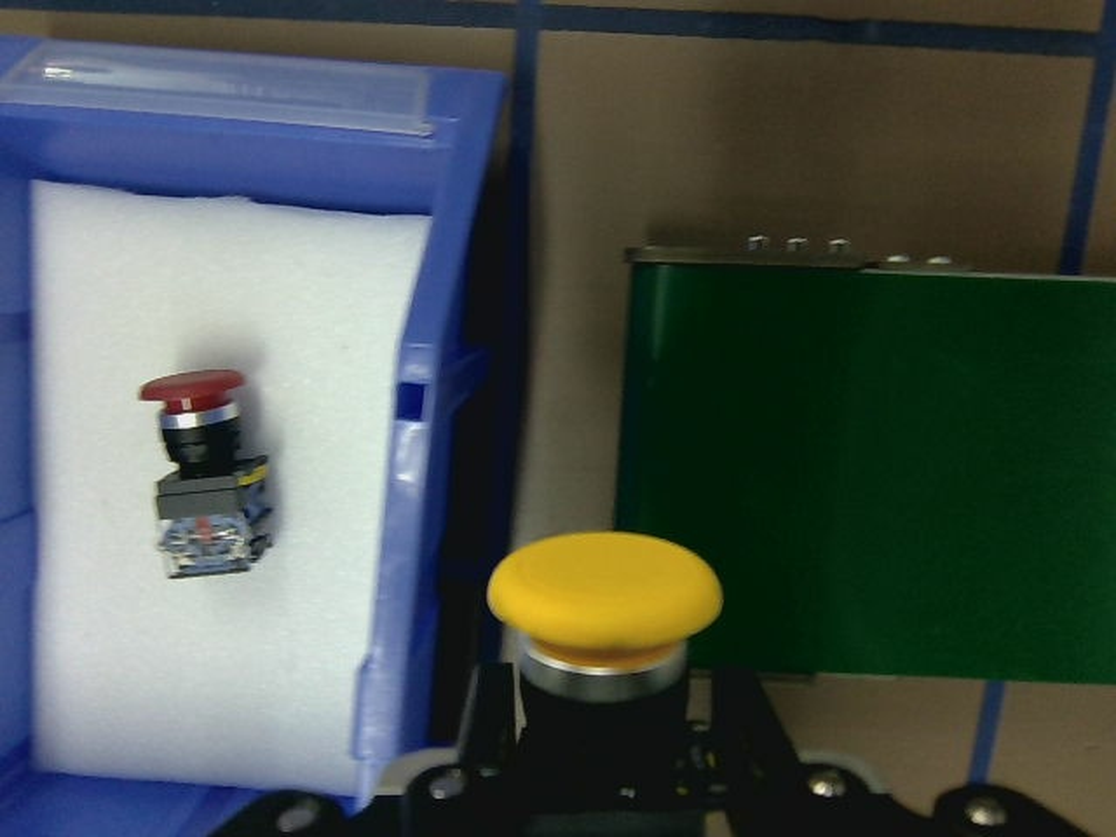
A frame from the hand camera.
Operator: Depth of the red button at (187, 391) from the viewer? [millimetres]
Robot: About 299mm from the camera.
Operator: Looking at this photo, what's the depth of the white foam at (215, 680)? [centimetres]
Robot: Maybe 35.7cm.
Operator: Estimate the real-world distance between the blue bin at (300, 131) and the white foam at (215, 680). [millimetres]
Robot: 237mm or so.
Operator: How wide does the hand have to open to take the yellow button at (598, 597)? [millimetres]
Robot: It's about 42mm across.
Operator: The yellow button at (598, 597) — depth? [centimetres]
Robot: It's 13.8cm away.
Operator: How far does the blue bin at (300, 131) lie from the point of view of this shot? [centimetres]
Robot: The camera is 28.2cm from the blue bin at (300, 131).
